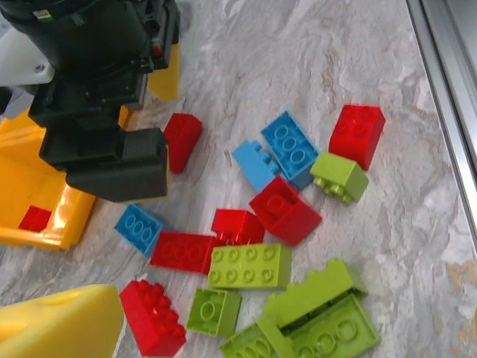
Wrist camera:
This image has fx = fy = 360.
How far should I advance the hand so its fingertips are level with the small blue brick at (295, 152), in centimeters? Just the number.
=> 20.2
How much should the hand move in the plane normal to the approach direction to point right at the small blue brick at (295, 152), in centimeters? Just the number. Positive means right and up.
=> (-0.2, -4.0)
